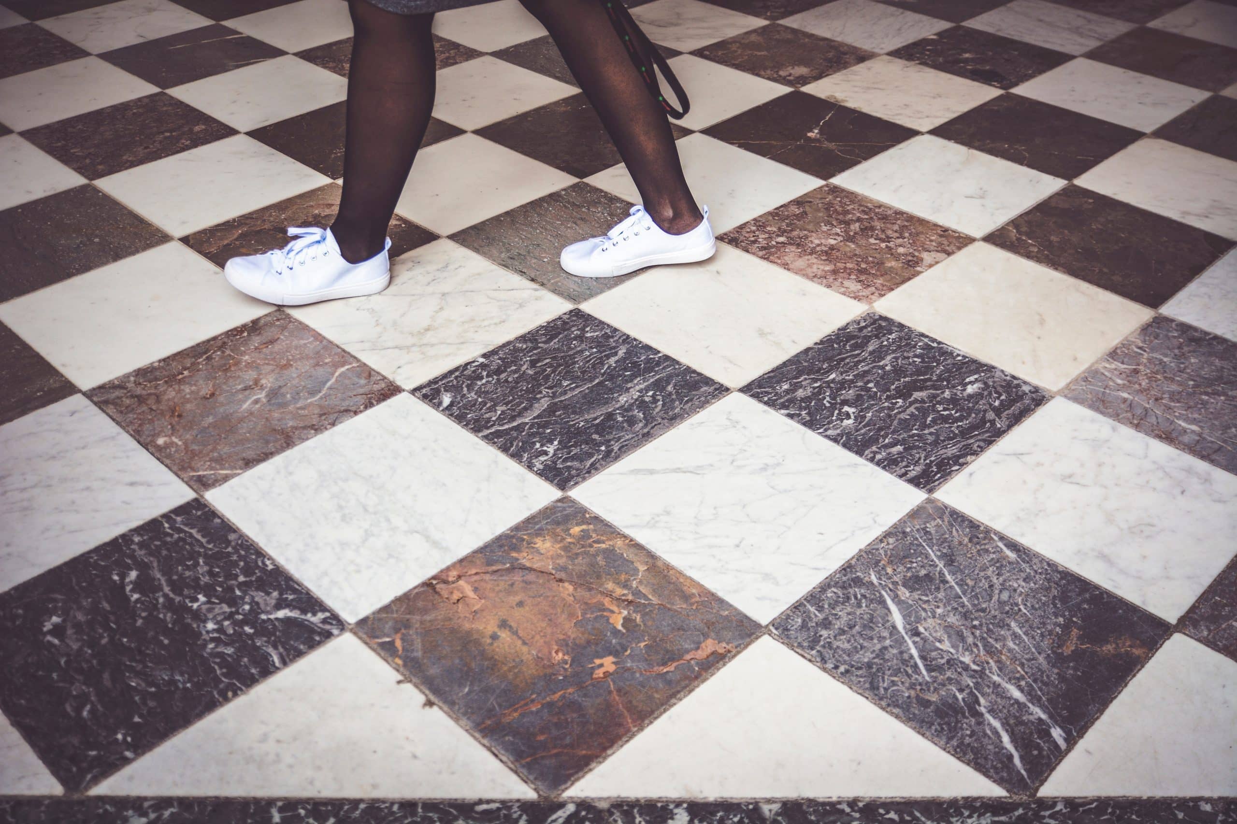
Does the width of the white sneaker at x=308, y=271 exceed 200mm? No
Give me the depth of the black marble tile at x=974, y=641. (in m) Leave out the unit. 1.595
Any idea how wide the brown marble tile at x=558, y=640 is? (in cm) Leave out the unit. 30.9
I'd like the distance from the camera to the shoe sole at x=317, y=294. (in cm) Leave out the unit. 209.6
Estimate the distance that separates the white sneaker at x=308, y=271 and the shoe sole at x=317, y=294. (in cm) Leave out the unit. 3.6
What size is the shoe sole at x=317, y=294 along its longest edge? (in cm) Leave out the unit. 23.3
